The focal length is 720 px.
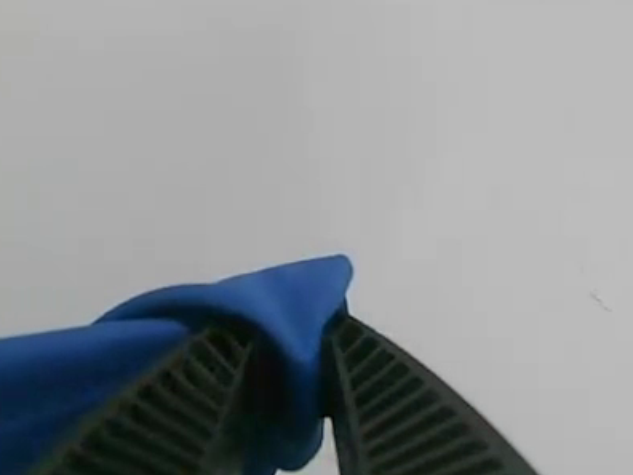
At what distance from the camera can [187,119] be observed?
529 mm

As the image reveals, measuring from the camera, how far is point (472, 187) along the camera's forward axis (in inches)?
17.59

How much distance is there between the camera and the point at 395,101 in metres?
0.465

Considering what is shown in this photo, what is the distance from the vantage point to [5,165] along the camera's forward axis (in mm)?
570

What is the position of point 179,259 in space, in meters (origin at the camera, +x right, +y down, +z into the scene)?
(-0.100, 0.016, 0.536)

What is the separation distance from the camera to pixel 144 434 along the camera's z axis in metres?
0.095

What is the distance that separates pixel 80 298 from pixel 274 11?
26.3 centimetres

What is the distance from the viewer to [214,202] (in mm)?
522

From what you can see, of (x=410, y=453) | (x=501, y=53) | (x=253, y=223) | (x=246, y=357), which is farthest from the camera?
(x=253, y=223)

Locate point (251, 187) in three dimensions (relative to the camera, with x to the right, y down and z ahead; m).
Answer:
(-0.045, -0.035, 0.506)

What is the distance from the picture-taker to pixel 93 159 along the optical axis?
1.824ft

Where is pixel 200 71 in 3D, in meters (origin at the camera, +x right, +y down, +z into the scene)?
(-0.085, -0.122, 0.524)

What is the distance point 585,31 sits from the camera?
1.430ft

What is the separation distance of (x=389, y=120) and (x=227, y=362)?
0.367 m

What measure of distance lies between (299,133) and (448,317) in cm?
15.8

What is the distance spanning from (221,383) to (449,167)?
0.360m

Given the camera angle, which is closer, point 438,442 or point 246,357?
point 438,442

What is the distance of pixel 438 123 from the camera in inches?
17.90

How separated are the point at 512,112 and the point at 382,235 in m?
0.115

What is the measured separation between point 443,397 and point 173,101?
1.524 feet

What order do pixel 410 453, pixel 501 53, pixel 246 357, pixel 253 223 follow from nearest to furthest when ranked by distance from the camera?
pixel 410 453
pixel 246 357
pixel 501 53
pixel 253 223

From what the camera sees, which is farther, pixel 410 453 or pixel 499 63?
pixel 499 63
